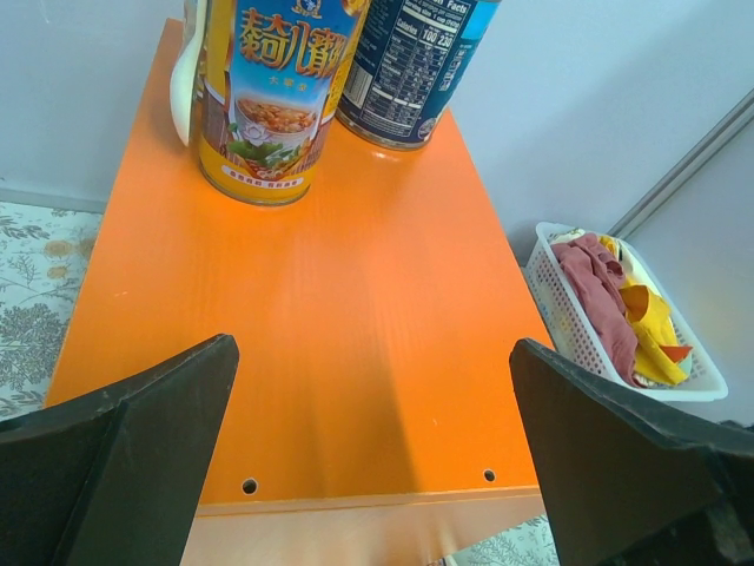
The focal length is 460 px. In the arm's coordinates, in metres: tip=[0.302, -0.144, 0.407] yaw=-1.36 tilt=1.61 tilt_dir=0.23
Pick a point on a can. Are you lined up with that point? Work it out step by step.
Can: at (417, 44)
Going straight down, the gripper lands at: (322, 416)
Offset right in the picture ≈ 0.017 m
Offset up in the picture ≈ 0.206 m
Picture right, in the arm's axes = (cos(yaw), sin(yaw)) = (cos(-1.36), sin(-1.36)) = (0.209, -0.978)
Picture up, in the arm's axes = (-sin(yaw), cos(yaw)) = (0.978, 0.209)
Move = offset right × picture right + offset up × picture up = 0.017 × (0.209, -0.978) + 0.206 × (0.978, 0.209) = (0.205, 0.026) m
Goal = tip + move = (0.302, -0.144) + (0.205, 0.026) = (0.507, -0.118) m
Length of the move = √(0.205² + 0.026²) = 0.207 m
Lined up (within 0.02 m)? 0.207 ≥ 0.02, so no
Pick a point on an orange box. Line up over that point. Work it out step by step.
Orange box: at (372, 300)
Going straight down, the gripper lands at: (322, 416)
Offset right in the picture ≈ 0.021 m
Offset up in the picture ≈ 0.067 m
Picture right, in the arm's axes = (cos(yaw), sin(yaw)) = (cos(-1.36), sin(-1.36)) = (0.209, -0.978)
Picture up, in the arm's axes = (-sin(yaw), cos(yaw)) = (0.978, 0.209)
Move = offset right × picture right + offset up × picture up = 0.021 × (0.209, -0.978) + 0.067 × (0.978, 0.209) = (0.070, -0.007) m
Goal = tip + move = (0.302, -0.144) + (0.070, -0.007) = (0.372, -0.151) m
Length of the move = √(0.070² + (-0.007)²) = 0.070 m
Lined up before moving (within 0.02 m)? 0.070 ≥ 0.02, so no
